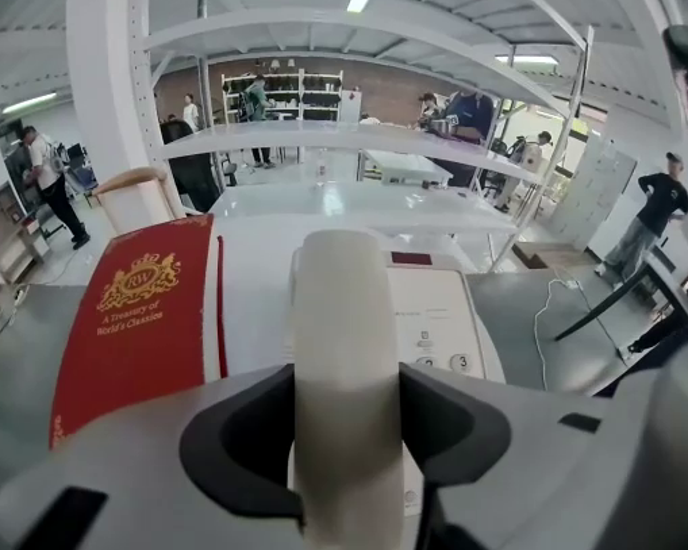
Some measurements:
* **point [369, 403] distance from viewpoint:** 0.08 metres.
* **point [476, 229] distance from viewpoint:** 1.06 metres.
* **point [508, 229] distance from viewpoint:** 1.10 metres.
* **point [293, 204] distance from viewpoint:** 1.07 metres.
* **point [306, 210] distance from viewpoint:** 1.03 metres.
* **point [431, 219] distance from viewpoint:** 1.05 metres.
